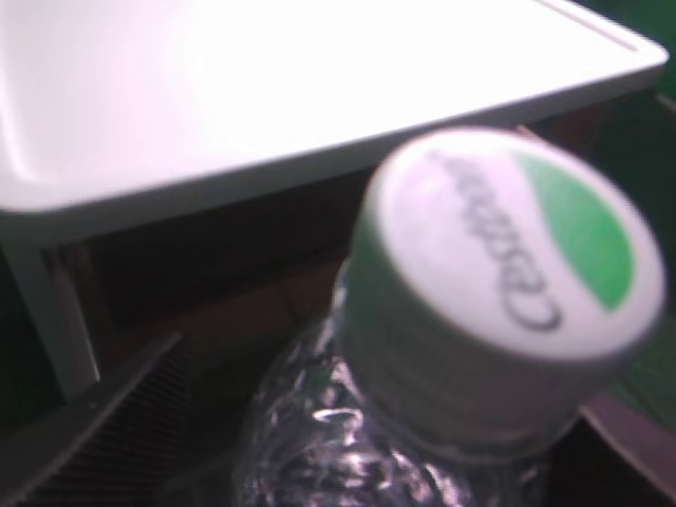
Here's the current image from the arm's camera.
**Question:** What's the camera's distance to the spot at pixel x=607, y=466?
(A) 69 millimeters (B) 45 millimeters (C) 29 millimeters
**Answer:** (A)

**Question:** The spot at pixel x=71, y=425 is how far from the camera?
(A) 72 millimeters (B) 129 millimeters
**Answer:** (A)

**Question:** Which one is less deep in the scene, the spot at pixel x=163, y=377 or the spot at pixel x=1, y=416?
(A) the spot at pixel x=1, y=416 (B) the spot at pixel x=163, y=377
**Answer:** (B)

